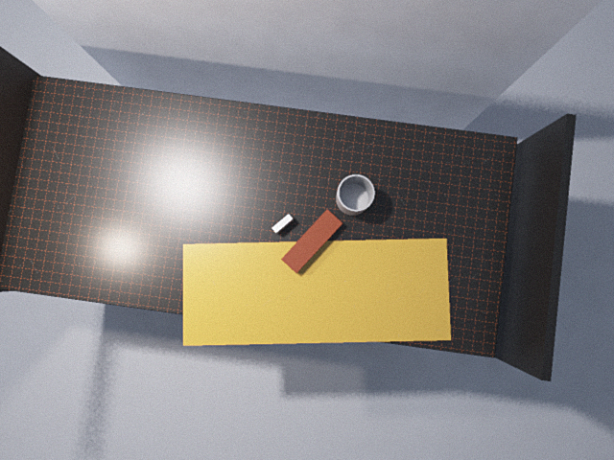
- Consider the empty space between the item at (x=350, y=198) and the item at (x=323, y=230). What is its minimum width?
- approximately 2.3 centimeters
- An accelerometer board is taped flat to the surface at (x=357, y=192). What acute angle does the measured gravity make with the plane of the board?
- approximately 89 deg
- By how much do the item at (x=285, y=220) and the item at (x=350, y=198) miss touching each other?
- approximately 11.5 centimeters
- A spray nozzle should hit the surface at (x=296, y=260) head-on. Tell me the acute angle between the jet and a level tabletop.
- approximately 90 deg
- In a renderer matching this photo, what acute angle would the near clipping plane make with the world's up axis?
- approximately 85 deg
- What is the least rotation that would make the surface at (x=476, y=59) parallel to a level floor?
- approximately 90 deg
